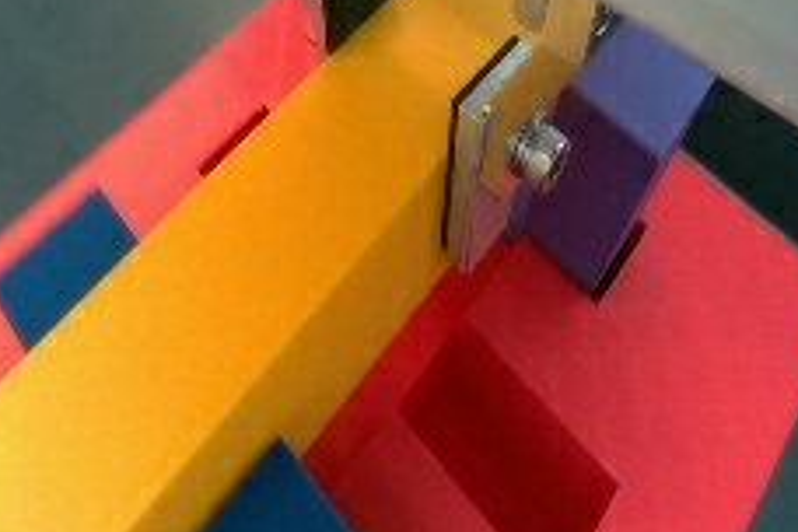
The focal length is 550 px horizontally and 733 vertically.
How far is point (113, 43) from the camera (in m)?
0.302
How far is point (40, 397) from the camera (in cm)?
9.2
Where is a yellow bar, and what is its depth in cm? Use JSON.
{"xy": [250, 316], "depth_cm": 10.0}
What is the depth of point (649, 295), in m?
0.186
